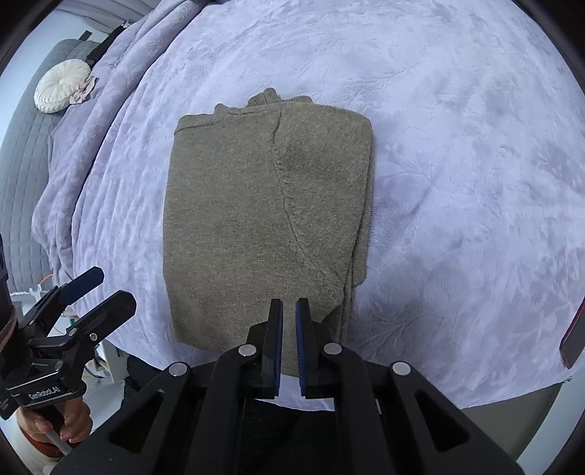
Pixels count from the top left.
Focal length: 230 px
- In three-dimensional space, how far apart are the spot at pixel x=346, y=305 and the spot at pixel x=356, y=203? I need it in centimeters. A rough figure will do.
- ~8 cm.
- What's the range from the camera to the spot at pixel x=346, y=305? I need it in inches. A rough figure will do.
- ~7 in.
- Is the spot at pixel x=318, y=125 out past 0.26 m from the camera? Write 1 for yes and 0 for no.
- 0
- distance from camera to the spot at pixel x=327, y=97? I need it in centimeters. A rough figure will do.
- ~20 cm.
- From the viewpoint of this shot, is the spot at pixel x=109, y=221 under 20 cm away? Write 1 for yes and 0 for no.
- 0
